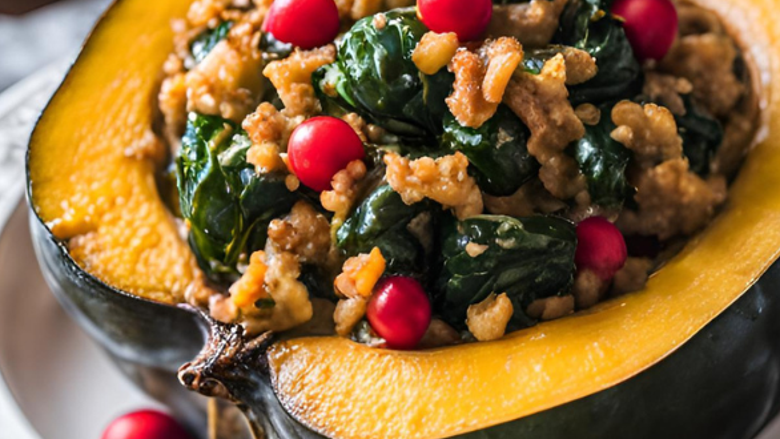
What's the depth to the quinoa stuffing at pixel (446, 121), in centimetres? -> 35.8 centimeters
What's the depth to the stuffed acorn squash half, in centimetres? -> 35.2 centimeters
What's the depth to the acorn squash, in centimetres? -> 34.2 centimeters
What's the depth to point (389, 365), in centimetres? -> 34.7 centimeters
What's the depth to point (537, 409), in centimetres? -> 33.8 centimeters
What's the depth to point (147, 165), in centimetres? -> 37.5 centimeters
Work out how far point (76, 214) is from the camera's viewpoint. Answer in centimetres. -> 36.8 centimeters
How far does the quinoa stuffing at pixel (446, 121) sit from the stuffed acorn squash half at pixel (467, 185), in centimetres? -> 1.2 centimeters
